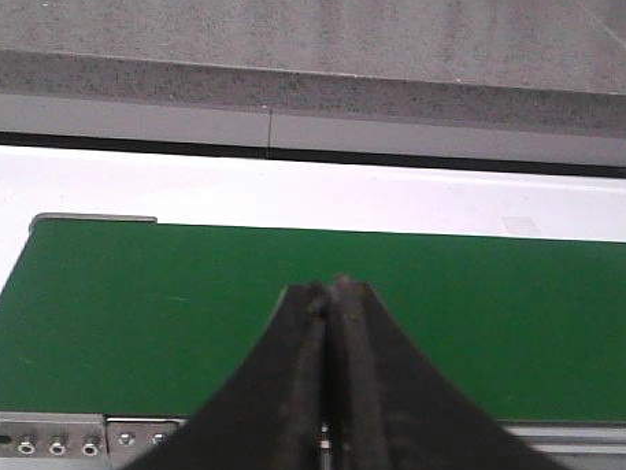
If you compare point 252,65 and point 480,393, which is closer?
point 480,393

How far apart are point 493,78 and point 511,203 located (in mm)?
117

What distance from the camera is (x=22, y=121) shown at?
2.046ft

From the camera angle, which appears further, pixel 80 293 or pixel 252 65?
pixel 252 65

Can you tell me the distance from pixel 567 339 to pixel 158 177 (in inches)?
14.81

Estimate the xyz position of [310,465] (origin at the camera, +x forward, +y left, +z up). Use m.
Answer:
(0.074, 0.000, -0.024)

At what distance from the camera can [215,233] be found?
1.460 feet

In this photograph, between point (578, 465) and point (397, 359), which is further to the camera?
point (578, 465)

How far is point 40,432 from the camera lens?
0.33 m

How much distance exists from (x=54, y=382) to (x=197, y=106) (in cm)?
33.3

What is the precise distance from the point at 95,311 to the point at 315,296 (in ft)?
0.97

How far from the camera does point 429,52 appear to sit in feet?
2.13

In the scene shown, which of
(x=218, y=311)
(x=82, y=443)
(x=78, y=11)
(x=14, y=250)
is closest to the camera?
(x=82, y=443)

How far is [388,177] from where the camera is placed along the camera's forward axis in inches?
25.29

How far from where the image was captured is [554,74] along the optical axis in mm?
632

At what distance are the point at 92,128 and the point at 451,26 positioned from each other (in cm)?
38.9

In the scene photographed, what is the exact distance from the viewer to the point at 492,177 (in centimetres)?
65.7

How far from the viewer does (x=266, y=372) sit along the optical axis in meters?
0.09

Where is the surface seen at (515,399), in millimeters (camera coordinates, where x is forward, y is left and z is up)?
(356, -105, -84)

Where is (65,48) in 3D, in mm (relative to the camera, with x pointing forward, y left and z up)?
(583, 217, 163)

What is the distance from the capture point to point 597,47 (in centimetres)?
70.1

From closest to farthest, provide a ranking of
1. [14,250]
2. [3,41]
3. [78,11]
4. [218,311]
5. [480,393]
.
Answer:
[480,393] < [218,311] < [14,250] < [3,41] < [78,11]

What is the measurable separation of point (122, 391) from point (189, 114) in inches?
13.31
